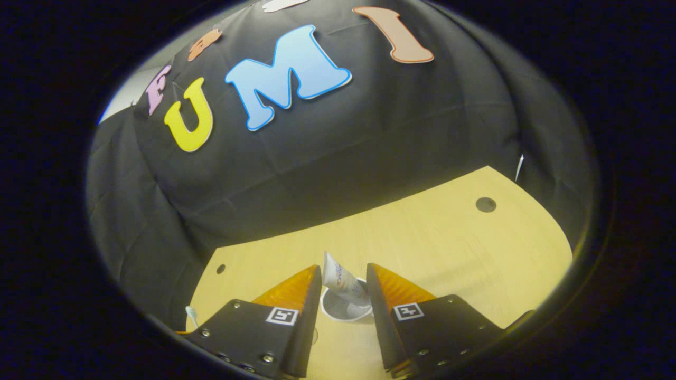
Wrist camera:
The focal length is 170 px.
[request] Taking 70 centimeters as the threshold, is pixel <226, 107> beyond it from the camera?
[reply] no
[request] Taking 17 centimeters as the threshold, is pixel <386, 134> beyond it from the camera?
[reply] yes
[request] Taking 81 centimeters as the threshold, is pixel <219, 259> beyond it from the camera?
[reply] no
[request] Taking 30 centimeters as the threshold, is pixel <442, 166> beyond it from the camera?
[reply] yes
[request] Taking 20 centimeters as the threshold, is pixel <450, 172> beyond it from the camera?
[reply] yes
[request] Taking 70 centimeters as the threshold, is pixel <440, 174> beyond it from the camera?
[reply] no
